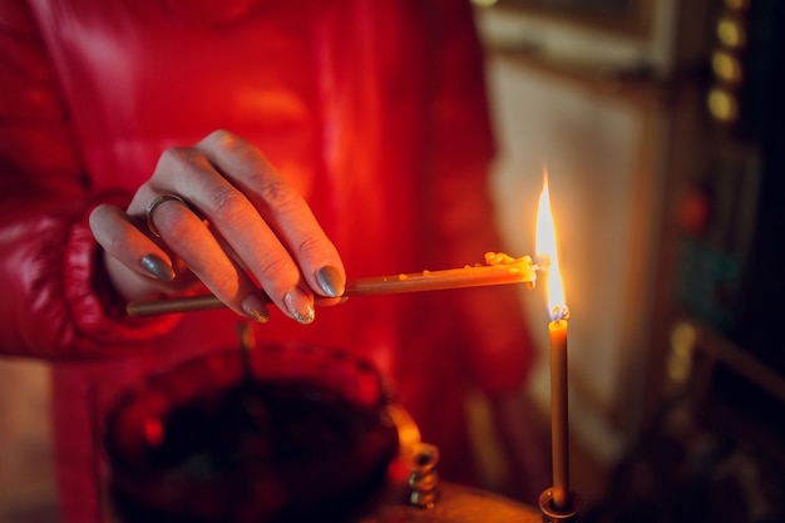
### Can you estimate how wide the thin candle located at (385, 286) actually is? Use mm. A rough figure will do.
6 mm

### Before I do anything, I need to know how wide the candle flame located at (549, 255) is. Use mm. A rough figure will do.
8 mm

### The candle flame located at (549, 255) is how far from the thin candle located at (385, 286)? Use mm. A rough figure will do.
70 mm

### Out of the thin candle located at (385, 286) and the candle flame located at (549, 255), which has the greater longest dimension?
The thin candle

